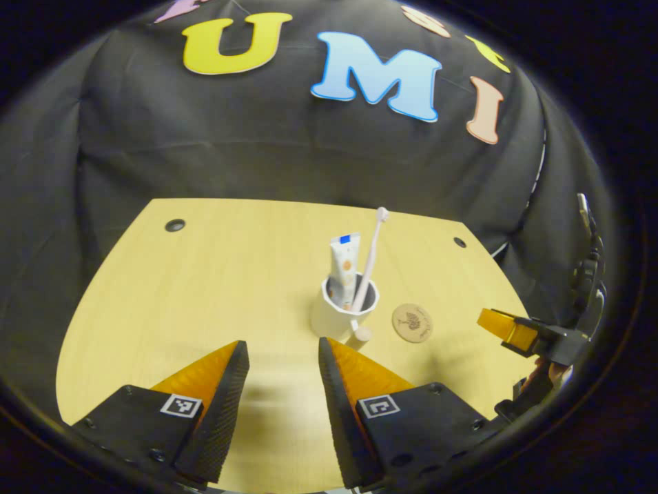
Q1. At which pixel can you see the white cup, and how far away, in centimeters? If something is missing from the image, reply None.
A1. x=336, y=312, 26.6 centimetres

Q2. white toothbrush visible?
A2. yep

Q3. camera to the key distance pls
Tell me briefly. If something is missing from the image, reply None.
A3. None

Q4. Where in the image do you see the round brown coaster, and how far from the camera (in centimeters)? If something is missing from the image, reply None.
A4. x=413, y=323, 37.1 centimetres

